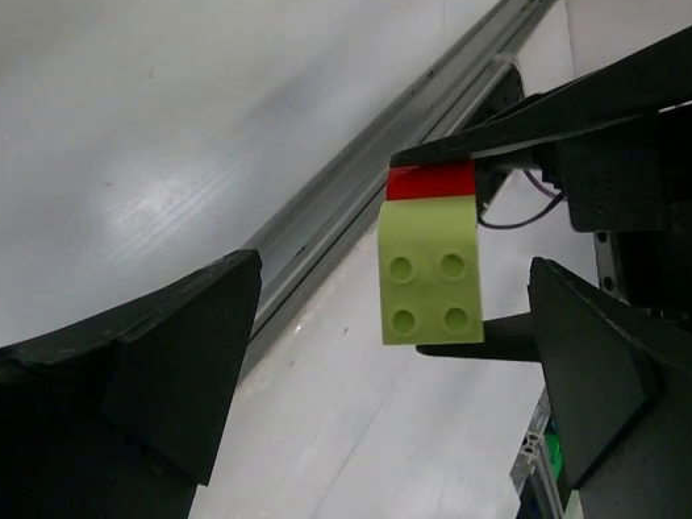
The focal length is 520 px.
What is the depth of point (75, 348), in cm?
7.7
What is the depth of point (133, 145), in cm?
25.2
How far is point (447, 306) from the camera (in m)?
0.16
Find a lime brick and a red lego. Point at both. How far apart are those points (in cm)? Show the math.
Lime brick: pixel (430, 298), depth ≈ 16.5 cm
Red lego: pixel (447, 179), depth ≈ 18.4 cm
Difference in the image plane ≈ 3.9 cm
Depth difference = 18.4 − 16.5 = 1.9 cm
Distance = √(difference in the image plane² + depth difference²) = √(3.9² + 1.9²) = 4.3 cm
